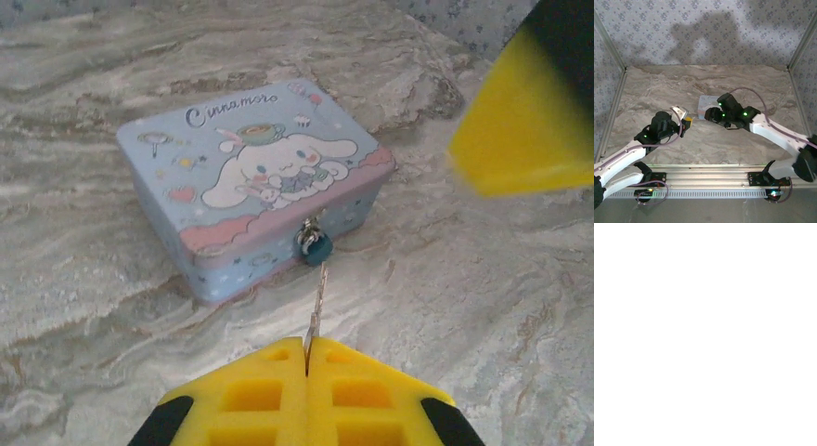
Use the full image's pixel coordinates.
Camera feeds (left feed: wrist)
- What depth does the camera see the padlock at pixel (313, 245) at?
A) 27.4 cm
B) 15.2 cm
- A
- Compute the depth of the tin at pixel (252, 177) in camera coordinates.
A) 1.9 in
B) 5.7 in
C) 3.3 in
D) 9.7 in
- D
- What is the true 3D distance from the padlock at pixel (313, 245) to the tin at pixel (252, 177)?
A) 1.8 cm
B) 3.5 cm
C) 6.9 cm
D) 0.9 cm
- C
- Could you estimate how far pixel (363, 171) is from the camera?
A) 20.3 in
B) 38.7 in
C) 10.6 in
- C
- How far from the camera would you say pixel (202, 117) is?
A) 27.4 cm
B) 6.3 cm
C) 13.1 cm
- A
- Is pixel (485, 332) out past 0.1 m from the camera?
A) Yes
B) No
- A
